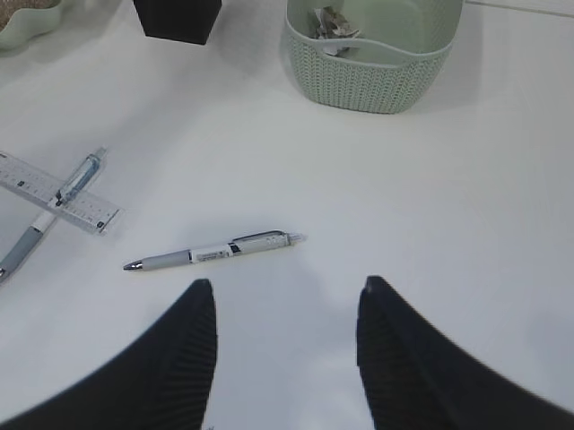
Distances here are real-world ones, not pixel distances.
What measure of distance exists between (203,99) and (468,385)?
42.7 centimetres

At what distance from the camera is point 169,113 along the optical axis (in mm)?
451

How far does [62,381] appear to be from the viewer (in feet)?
1.082

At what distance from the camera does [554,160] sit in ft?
1.362

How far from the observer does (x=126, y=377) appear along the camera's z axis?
0.073m

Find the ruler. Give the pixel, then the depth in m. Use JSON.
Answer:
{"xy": [56, 190], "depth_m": 0.403}

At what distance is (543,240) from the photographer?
0.376 metres

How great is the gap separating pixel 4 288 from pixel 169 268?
135 millimetres

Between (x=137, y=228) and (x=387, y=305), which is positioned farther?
(x=137, y=228)

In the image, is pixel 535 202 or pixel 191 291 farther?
pixel 535 202

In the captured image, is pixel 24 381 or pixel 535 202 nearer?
pixel 24 381

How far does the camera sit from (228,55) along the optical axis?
1.606 ft

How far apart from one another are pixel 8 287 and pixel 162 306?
0.130m

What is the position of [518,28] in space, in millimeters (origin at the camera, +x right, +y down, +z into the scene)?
(258, -191, 498)

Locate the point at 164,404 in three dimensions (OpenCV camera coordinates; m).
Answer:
(-0.020, 0.034, 0.073)

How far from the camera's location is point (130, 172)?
41.7 cm

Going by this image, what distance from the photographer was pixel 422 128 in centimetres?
43.6

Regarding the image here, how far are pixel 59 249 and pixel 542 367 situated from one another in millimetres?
395
